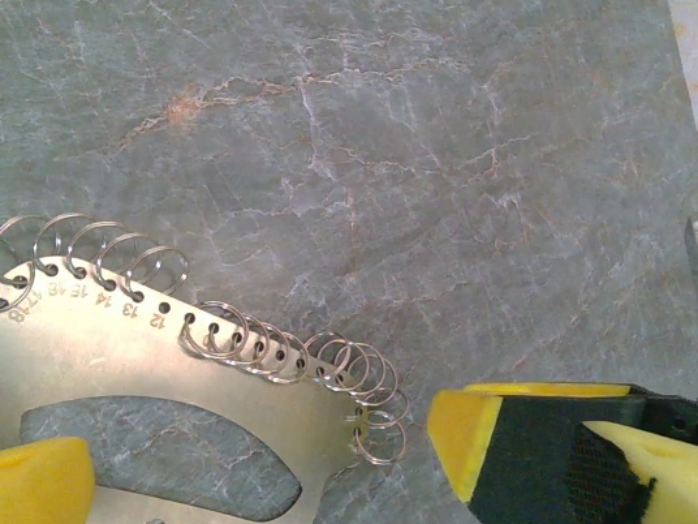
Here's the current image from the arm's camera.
The grey marble counter at (408,141) lies at roughly 27.6 centimetres from the camera.
From the lens, the numbered steel plate at (93,359) is about 16.3 centimetres away.
The range from the camera to the grey table at (366,141) is 25.7 centimetres.
In terms of distance to the camera, between pixel (219,297) and pixel (474,438) the larger belongs to pixel (219,297).
The estimated depth of pixel (261,94) from the camera is 22.4 centimetres.
